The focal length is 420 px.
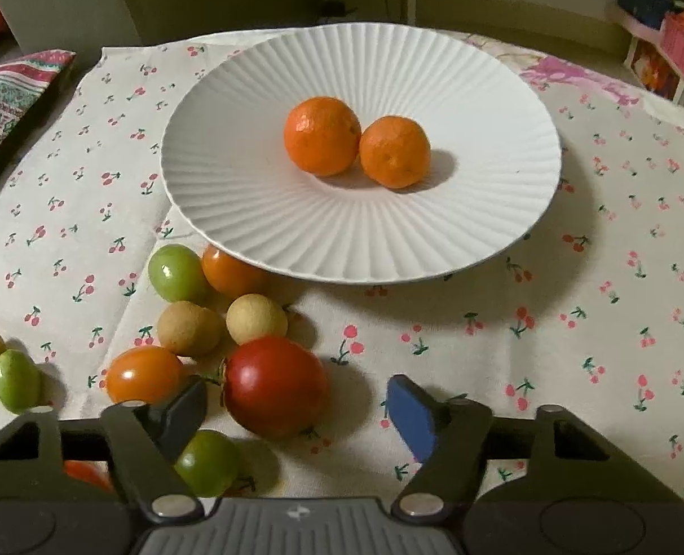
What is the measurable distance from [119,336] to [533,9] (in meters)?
1.316

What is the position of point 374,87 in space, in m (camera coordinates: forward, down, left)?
(0.257, -0.125, -0.024)

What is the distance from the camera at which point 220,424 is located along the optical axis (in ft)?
0.554

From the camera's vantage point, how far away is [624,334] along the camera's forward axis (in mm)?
182

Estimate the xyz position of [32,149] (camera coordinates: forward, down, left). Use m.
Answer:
(0.287, -0.119, 0.272)

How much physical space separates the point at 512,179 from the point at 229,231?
0.448 ft

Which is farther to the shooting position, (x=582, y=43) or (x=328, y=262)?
(x=582, y=43)

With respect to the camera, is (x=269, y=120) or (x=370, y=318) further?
(x=269, y=120)

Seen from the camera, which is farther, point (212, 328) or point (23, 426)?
point (212, 328)

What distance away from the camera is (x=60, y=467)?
0.055 m

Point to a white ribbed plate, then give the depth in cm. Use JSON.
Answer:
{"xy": [244, 196], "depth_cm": 20.0}

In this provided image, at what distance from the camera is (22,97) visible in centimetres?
28.2

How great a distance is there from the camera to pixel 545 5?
93.7 centimetres

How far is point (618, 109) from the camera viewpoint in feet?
0.917

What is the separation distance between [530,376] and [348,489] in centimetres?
9.5

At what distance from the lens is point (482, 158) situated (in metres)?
0.213

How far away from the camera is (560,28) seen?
0.979 m

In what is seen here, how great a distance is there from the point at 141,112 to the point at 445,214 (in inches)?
10.03
